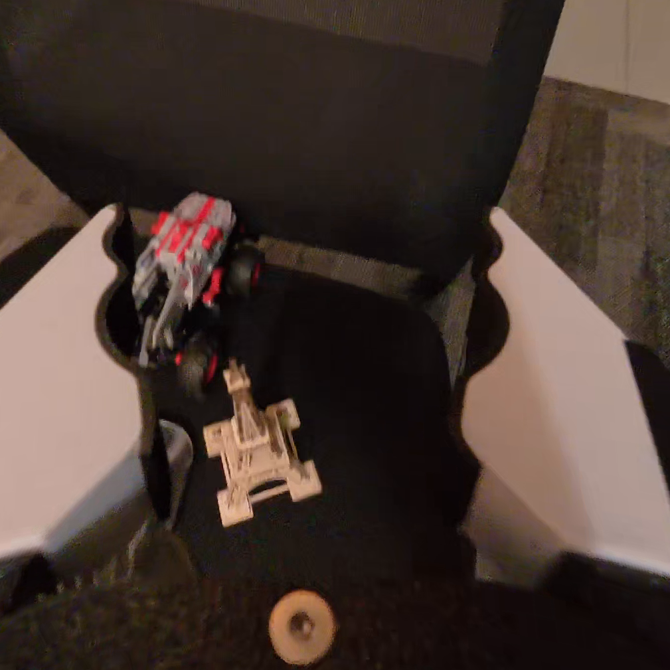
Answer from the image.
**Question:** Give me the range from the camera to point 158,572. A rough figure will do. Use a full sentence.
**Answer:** The camera sees point 158,572 at a depth of 6 centimeters.

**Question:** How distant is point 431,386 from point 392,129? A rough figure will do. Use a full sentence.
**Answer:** Point 392,129 and point 431,386 are 25 centimeters apart.

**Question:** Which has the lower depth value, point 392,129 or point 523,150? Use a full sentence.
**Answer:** Out of point 392,129 and point 523,150, closest to the camera is point 392,129.

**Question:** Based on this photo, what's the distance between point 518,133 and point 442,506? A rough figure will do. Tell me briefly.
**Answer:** Straight-line distance, point 518,133 to point 442,506: 30 centimeters.

